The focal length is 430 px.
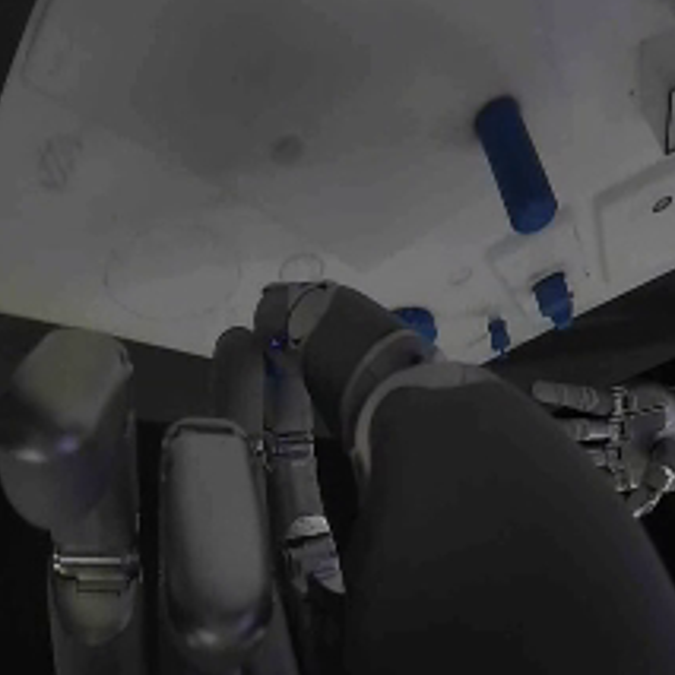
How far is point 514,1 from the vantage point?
0.10 metres

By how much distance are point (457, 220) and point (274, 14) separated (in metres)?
0.13

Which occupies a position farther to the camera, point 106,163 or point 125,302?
point 125,302

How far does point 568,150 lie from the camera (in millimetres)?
175

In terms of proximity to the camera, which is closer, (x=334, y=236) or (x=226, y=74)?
(x=226, y=74)

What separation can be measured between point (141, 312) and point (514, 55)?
7.10 inches

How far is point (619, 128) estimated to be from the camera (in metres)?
0.17

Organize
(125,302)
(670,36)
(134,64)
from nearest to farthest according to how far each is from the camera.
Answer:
(134,64)
(670,36)
(125,302)

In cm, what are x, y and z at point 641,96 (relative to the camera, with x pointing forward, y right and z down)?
(14.7, 12.5, -9.0)

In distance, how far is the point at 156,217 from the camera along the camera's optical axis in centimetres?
15.7

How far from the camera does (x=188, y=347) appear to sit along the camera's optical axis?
0.24 metres

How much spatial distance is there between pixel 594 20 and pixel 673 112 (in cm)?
4.5

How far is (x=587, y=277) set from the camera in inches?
11.09

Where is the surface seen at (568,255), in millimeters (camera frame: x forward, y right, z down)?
(243, 142, -47)

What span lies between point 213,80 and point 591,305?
0.34 m

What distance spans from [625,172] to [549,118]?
88 mm

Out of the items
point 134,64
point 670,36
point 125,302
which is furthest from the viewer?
point 125,302

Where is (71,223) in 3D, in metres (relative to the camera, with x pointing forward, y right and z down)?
(0.144, -0.099, -0.038)

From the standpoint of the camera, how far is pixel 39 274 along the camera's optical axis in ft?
0.51

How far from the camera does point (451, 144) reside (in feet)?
0.48

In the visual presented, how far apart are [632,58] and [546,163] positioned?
0.187ft

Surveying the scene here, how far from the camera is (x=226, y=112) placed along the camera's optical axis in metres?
0.12
